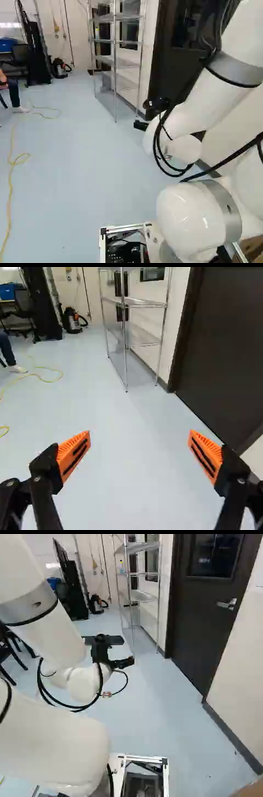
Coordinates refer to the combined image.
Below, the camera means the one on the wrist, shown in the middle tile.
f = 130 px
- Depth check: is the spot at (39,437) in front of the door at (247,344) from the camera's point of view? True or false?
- false
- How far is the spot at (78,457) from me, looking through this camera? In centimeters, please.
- The depth is 15.7cm.
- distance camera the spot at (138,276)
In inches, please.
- Maybe 60.1in.
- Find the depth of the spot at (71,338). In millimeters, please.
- I'd estimate 3237mm.
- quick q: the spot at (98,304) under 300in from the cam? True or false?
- true
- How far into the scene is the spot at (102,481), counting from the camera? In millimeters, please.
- Roughly 815mm.
